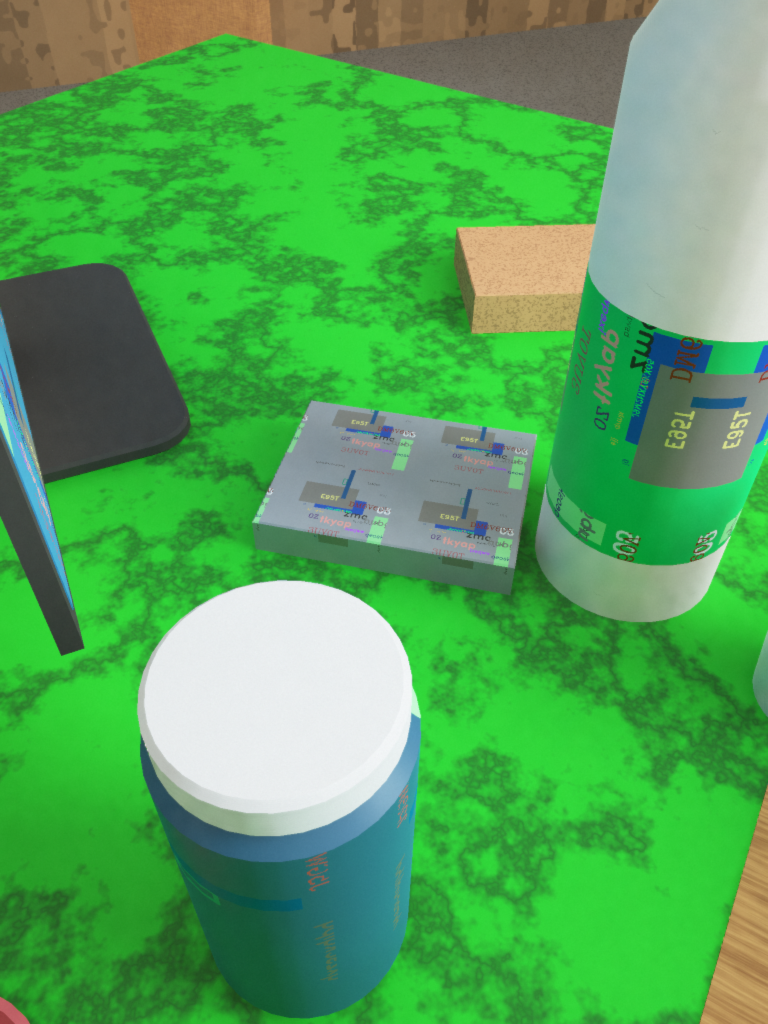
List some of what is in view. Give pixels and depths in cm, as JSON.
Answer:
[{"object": "jar", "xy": [287, 787], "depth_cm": 18.5}]

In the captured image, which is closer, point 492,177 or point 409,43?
point 492,177

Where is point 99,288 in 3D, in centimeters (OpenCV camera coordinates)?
(-19.8, -15.5, 59.3)

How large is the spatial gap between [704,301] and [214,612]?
0.624 ft

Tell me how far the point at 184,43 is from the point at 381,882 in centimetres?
278.6

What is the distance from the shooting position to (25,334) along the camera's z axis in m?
0.552

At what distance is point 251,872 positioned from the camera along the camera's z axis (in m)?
0.198

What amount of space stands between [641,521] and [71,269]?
1.489 ft

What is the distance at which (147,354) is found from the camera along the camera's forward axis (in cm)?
53.7

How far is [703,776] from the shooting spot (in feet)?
1.136

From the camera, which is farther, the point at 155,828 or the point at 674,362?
the point at 155,828

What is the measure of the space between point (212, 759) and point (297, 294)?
1.541 feet

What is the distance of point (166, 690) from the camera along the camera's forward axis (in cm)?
20.2

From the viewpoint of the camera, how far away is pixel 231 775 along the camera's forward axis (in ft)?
0.612

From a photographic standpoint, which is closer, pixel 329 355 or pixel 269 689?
pixel 269 689

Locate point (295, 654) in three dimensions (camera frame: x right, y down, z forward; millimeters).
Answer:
(-22, 35, 209)

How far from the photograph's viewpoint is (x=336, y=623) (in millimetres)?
216

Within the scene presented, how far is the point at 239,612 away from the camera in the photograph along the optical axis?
0.717 feet
